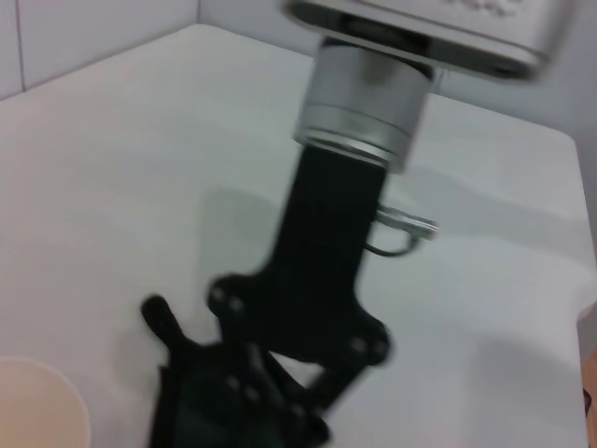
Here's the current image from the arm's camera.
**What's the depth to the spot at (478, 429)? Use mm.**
The spot at (478, 429) lies at roughly 354 millimeters from the camera.

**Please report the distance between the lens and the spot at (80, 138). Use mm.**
The spot at (80, 138) is at a depth of 544 millimeters.

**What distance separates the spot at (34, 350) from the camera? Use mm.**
The camera is separated from the spot at (34, 350) by 336 millimeters.

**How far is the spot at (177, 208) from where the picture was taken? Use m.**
The distance from the camera to the spot at (177, 208) is 0.482 meters.

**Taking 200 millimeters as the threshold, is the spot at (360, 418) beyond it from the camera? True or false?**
true

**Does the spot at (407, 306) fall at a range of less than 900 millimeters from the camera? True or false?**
true

